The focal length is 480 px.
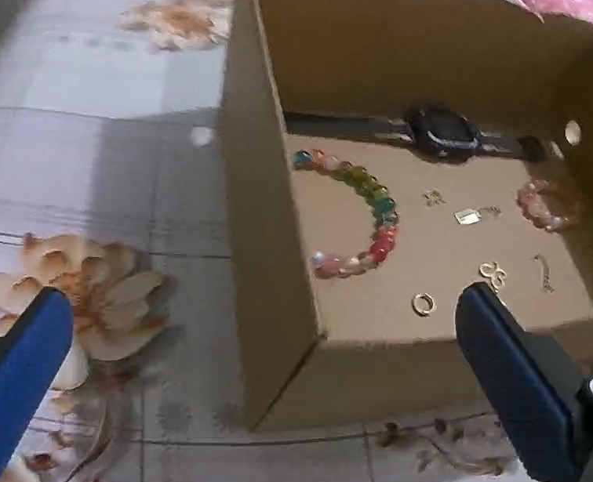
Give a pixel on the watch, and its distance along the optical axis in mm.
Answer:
(439, 131), 323 mm

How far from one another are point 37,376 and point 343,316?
0.174m

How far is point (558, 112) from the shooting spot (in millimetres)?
368

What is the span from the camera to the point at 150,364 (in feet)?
0.677

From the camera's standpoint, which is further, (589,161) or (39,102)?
(589,161)

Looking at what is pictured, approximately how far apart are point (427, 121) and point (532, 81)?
10.3cm

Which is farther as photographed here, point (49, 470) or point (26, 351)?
point (49, 470)

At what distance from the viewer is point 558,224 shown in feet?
1.021

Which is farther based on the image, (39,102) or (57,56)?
(57,56)

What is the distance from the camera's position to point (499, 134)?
0.358 m

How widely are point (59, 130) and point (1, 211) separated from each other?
0.069 meters

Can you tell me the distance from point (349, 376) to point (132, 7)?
361mm

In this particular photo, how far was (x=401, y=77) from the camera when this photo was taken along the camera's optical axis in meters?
0.312

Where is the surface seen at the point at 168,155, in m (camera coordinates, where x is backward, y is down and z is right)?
(-0.277, -0.050, -0.077)

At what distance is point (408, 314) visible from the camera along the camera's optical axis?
0.253m

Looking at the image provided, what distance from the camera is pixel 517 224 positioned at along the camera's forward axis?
0.308 m

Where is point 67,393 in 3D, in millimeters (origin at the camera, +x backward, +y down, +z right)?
(-186, 70, -97)

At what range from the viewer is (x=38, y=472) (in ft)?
0.533
